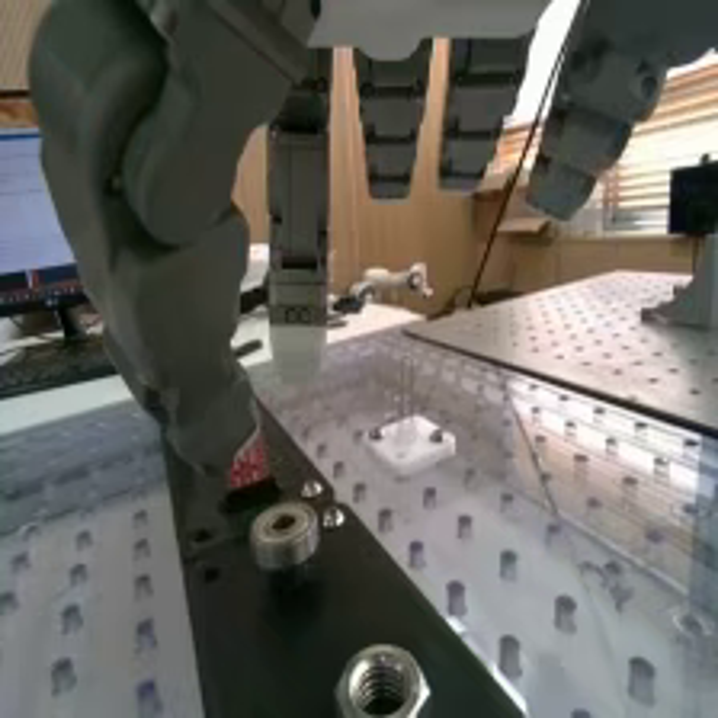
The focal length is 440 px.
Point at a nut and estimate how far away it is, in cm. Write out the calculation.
Pixel: (354, 690)
Opposite edges: (341, 681), (424, 681)
Span in the image = 424 - 341 = 83 px
Actual span ≈ 1.8 cm
Distance = focal length · actual span / span in the image = 440 · 1.8 / 83 = 9.5 cm
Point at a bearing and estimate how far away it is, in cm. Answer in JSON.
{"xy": [286, 552], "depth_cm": 14.3}
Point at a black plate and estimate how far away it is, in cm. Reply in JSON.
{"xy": [258, 642], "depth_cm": 13.1}
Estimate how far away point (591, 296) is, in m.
0.531
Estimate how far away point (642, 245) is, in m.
2.308
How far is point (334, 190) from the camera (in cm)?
265.8
